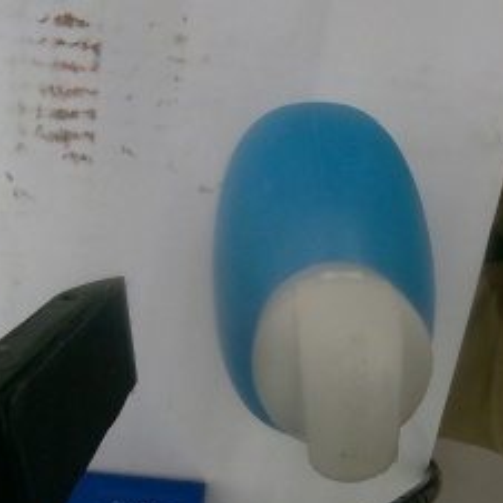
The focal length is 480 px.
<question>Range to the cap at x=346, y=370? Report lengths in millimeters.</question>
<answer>80 millimeters from the camera.</answer>
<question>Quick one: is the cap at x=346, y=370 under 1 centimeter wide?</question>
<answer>no</answer>
